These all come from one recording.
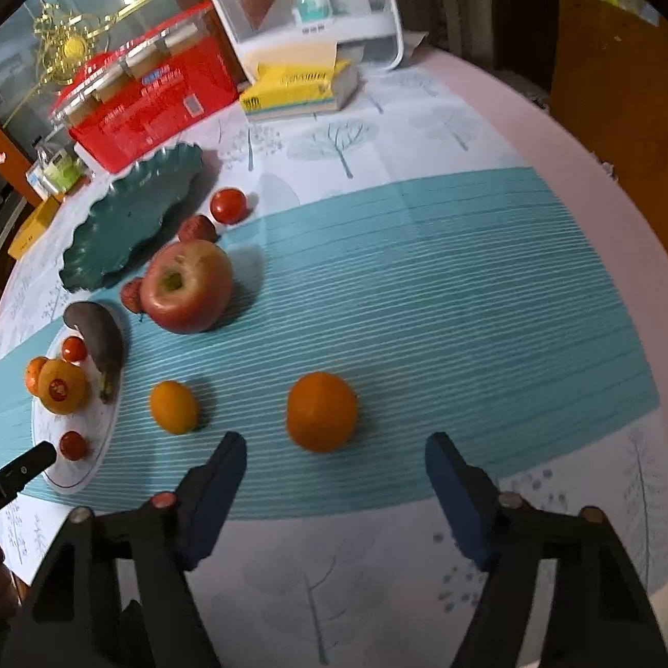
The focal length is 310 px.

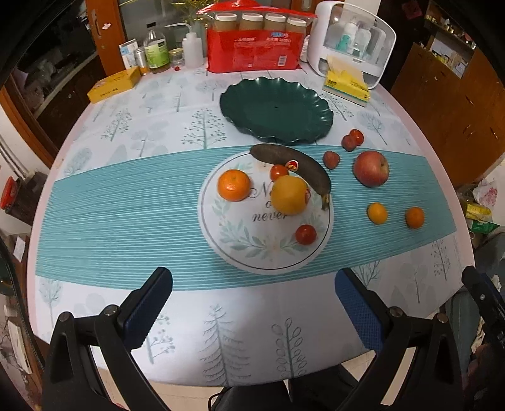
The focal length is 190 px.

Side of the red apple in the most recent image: right.
